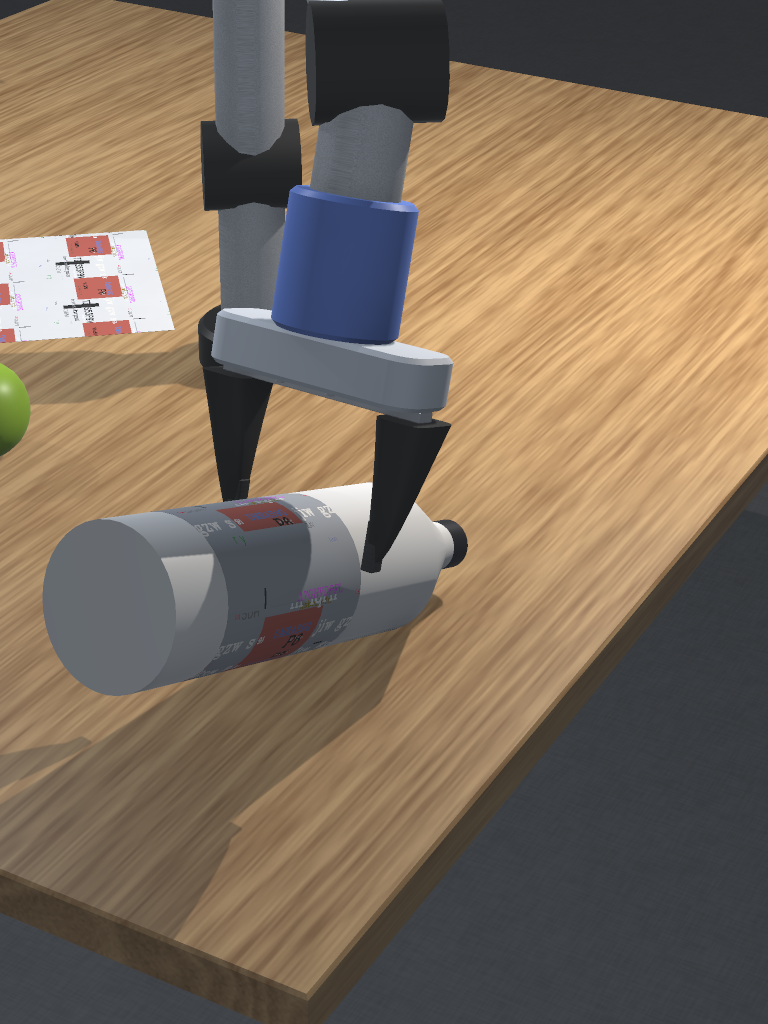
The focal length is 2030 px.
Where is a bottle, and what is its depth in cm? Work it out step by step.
Location: (232, 585)
Opposite edges: (236, 500), (274, 658)
Span in pixels = sqrt((274 - 236)**2 + (658 - 500)**2) = 163 px
Real span ~ 8.5 cm
Distance = focal length * real span / span in pixels = 2030 * 8.5 / 163 = 105.9 cm
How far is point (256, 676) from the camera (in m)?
1.175
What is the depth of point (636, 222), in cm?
179.5
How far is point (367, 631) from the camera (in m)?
1.143
